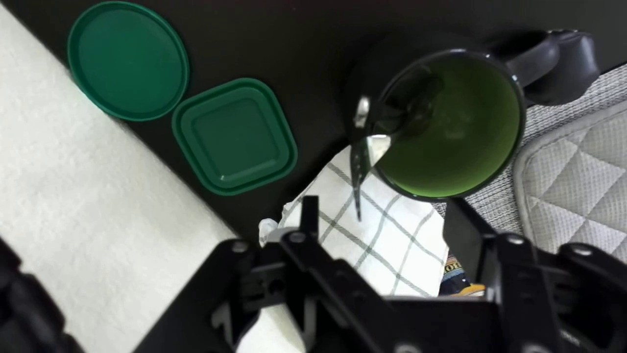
1. Is the distance from the camera to point x=371, y=322 smaller than the distance from the camera to point x=93, y=250?
(a) Yes (b) No
a
2. Is the distance from the camera to point x=180, y=39 smaller than the distance from the camera to point x=53, y=129?
(a) Yes (b) No
b
3. How far into the scene is point x=467, y=24, counting from the camera?
(a) 274 millimeters (b) 957 millimeters (c) 512 millimeters (d) 147 millimeters
a
4. How much distance separates the camera from point x=415, y=277?
(a) 505 millimeters (b) 182 millimeters (c) 841 millimeters (d) 304 millimeters
d
5. please estimate depth for point x=567, y=157
(a) 144 millimeters (b) 679 millimeters (c) 1477 millimeters (d) 313 millimeters
d
6. Point x=415, y=277 and point x=53, y=129: distance?
(a) 584 millimeters (b) 288 millimeters
b
7. Between point x=467, y=24 and point x=371, y=322, what's the distance?
(a) 130 millimeters (b) 268 millimeters
b
